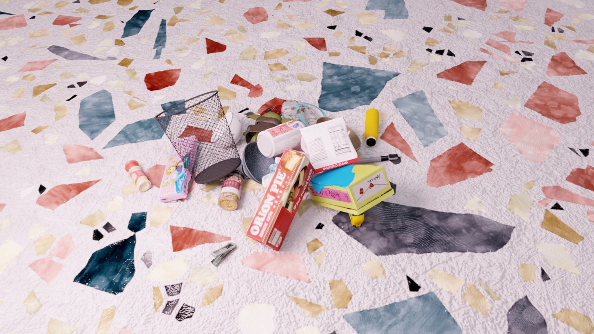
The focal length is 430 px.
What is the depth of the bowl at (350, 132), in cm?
125.8
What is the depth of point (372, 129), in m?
1.319
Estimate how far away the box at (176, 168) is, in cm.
125.8
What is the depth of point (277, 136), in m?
1.188
